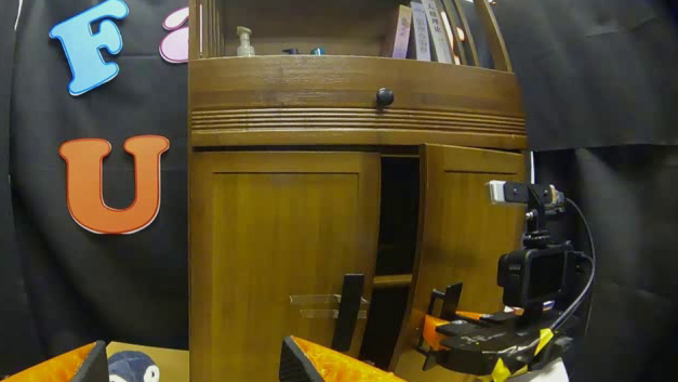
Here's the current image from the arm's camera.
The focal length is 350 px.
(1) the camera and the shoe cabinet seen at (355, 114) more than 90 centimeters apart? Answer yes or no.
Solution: no
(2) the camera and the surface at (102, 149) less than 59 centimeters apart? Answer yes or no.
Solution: no
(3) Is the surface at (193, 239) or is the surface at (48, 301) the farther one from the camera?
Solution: I'd go with the surface at (48, 301).
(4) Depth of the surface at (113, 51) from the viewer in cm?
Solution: Around 80.7 centimeters.
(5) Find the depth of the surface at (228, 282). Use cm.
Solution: It's roughly 50.1 centimeters from the lens.
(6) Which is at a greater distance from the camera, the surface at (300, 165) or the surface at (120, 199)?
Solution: The surface at (120, 199) is more distant.
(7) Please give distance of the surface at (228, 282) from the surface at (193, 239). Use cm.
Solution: Estimated: 9.7 centimeters.
